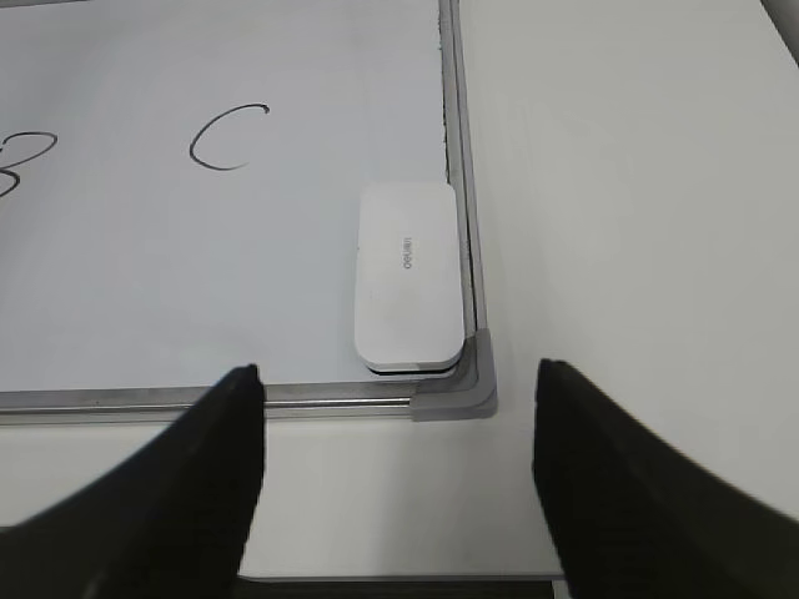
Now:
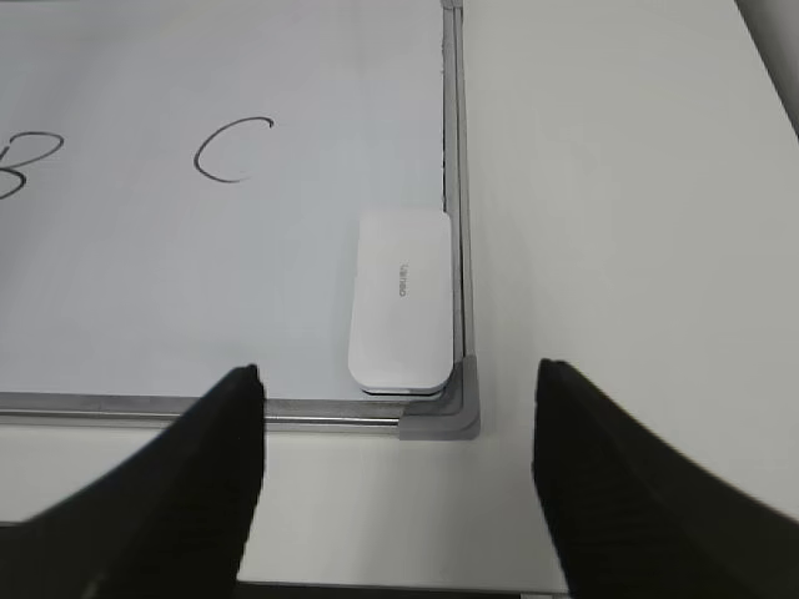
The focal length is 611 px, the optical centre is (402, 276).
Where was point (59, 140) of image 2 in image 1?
[52, 138]
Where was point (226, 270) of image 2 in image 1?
[224, 257]
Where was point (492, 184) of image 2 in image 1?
[497, 156]
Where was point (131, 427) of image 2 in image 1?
[130, 422]
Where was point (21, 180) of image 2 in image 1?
[15, 180]
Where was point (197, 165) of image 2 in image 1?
[192, 155]
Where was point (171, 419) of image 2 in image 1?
[170, 414]
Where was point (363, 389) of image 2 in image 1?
[371, 368]
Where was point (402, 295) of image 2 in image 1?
[407, 267]
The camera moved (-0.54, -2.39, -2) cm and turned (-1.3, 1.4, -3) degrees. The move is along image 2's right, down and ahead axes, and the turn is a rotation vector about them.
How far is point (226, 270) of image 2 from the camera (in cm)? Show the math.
In image 1: (224, 257)
Lens distortion: small
Without the rotation = (224, 257) rotated by (1.3, -1.4, 3) degrees = (209, 233)
Disparity in y = 233 - 270 = -37 px
Pixels from centre = 233 - 276 = -43 px
Depth = (focal length * move down - pixels from centre * move ahead) / disparity = (611 * (-2.39) - (-43) * (-2)) / (-37) = (-1460.29 - 86) / (-37) = -1546.29 / (-37) = 41.8 cm
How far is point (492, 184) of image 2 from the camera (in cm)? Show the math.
In image 1: (497, 156)
Lens distortion: small
Without the rotation = (497, 156) rotated by (1.3, -1.4, 3) degrees = (489, 147)
Disparity in y = 147 - 184 = -37 px
Pixels from centre = 147 - 276 = -129 px
Depth = (focal length * move down - pixels from centre * move ahead) / disparity = (611 * (-2.39) - (-129) * (-2)) / (-37) = (-1460.29 - 258) / (-37) = -1718.29 / (-37) = 46.4 cm
